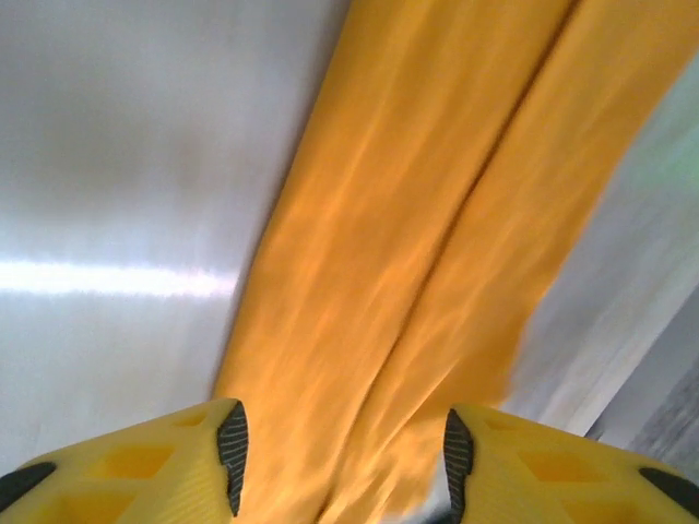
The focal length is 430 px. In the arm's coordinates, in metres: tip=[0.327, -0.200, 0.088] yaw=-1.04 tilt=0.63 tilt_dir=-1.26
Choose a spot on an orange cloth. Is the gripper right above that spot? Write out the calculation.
Orange cloth: at (399, 278)
Spot straight below the gripper: (221, 271)
Gap right in the picture: about 0.073 m
Gap up in the picture: about -0.028 m
Picture right, in the arm's axes = (cos(yaw), sin(yaw)) = (cos(-1.04), sin(-1.04)) = (0.506, -0.862)
Picture up, in the arm's axes = (-sin(yaw), cos(yaw)) = (0.862, 0.506)
Move = gap right * picture right + gap up * picture up = 0.073 * (0.506, -0.862) + (-0.028) * (0.862, 0.506) = (0.013, -0.077) m
Target = tip + move = (0.327, -0.200) + (0.013, -0.077) = (0.340, -0.277) m
Length of the move = sqrt(0.013^2 + (-0.077)^2) = 0.078 m
Lined up (within 0.02 m)? 0.078 >= 0.02, so no
